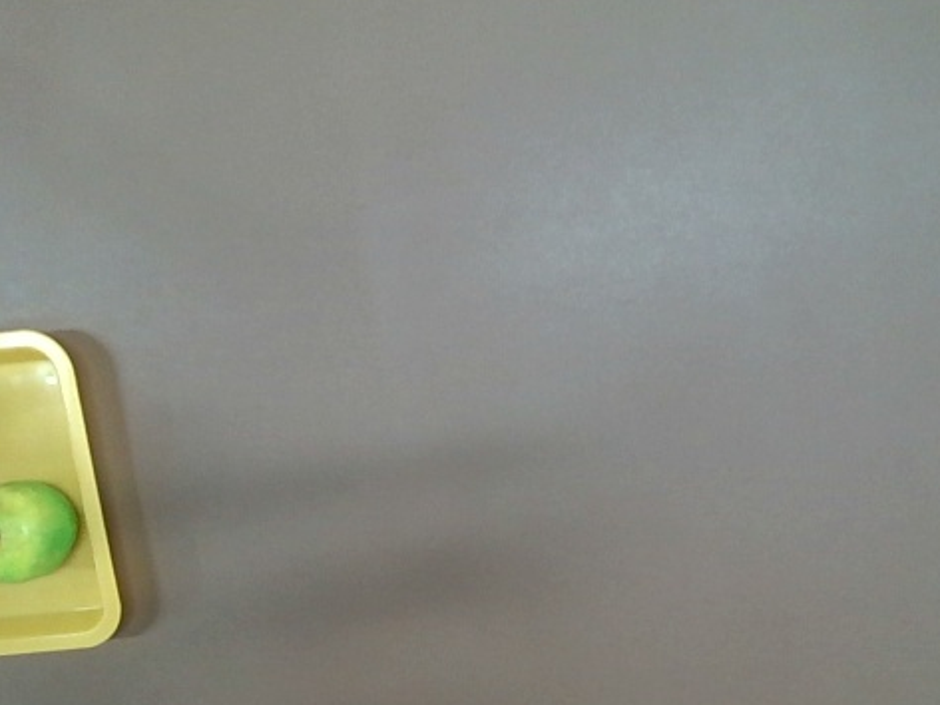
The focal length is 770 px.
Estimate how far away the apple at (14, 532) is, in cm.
60.1
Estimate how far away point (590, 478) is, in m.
0.63
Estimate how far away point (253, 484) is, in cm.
64.1
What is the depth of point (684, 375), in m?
0.61
